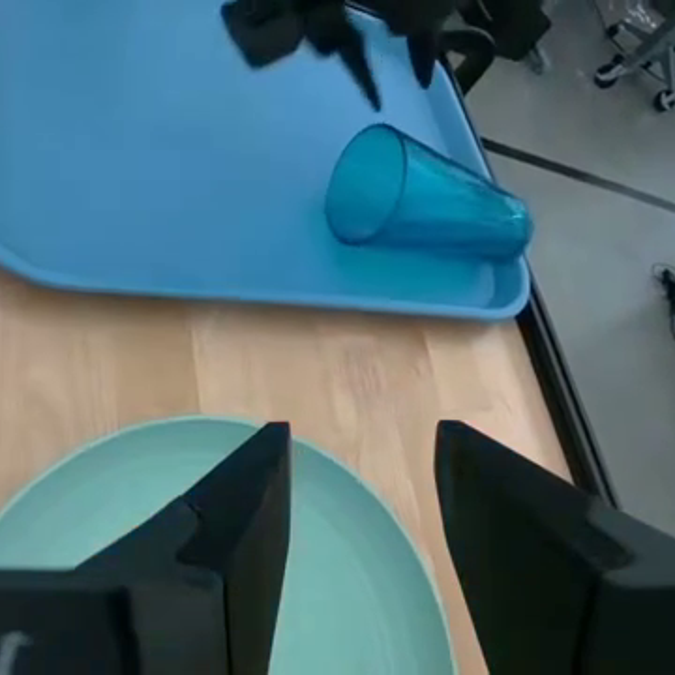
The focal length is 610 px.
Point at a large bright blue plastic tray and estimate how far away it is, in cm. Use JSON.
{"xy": [139, 156], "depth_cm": 40.3}
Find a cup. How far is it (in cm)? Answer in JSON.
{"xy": [409, 203], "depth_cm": 42.9}
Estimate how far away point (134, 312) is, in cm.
34.9
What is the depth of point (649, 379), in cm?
218.3
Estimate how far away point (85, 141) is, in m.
0.388
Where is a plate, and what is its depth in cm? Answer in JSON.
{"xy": [360, 606], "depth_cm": 31.9}
